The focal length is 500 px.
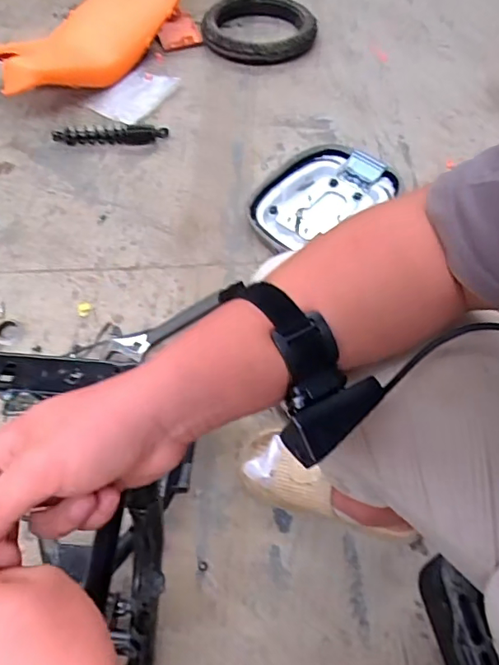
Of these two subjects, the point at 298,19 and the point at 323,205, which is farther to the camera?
the point at 298,19

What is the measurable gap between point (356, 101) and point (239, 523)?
3.724ft

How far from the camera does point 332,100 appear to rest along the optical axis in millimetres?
1335

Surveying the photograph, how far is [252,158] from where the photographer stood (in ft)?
3.96

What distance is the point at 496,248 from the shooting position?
301mm

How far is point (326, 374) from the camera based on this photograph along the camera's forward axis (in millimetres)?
322

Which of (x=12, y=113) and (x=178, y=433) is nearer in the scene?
(x=178, y=433)

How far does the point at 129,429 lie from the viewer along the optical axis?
274 millimetres

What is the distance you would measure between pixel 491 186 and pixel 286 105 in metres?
1.14

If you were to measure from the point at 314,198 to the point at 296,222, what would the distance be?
0.10 m

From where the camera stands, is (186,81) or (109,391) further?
(186,81)

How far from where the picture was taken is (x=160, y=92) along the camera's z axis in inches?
50.95

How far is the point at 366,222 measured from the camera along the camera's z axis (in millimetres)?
350

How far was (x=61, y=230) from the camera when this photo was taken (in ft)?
3.45

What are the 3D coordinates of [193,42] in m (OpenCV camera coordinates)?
(-0.171, -0.898, 1.434)

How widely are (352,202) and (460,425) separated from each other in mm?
800

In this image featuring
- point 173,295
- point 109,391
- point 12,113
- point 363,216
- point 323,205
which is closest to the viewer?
point 109,391

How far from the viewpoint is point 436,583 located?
0.67 m

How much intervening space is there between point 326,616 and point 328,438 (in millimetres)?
513

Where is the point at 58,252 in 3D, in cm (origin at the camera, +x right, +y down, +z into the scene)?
(-40.3, -17.1, 101.9)

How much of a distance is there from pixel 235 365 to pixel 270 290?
58 millimetres

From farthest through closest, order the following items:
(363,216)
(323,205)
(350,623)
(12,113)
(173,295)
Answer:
(12,113)
(323,205)
(173,295)
(350,623)
(363,216)

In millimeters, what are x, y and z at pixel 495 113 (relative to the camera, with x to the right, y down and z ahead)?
(673, -603, 1322)
